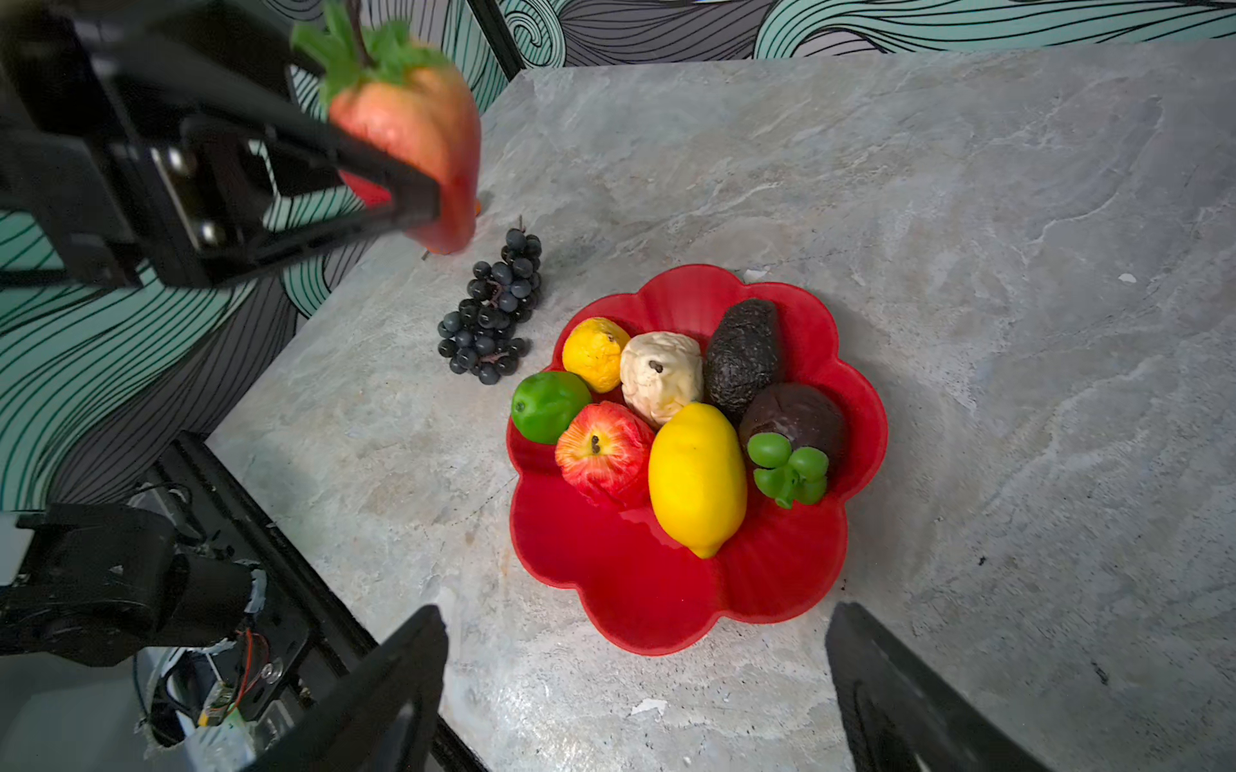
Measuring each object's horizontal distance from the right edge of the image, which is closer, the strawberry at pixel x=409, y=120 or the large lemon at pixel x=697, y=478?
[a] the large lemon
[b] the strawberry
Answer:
a
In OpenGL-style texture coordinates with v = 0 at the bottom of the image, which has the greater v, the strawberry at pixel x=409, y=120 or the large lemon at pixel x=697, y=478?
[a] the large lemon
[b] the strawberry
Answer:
b
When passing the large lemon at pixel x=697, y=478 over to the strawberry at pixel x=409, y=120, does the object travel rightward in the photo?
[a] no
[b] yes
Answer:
a
